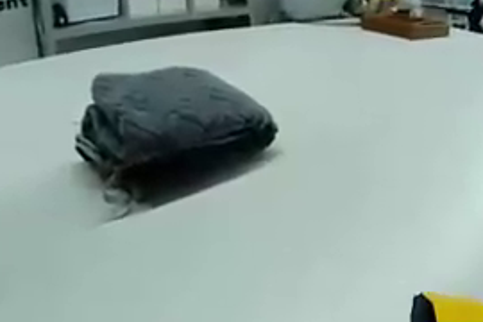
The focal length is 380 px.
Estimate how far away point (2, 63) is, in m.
2.444
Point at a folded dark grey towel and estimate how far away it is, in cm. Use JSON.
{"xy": [174, 122], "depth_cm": 34.3}
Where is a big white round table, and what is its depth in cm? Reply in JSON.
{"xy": [199, 313], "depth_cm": 22.0}
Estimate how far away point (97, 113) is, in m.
0.372
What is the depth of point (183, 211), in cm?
32.5
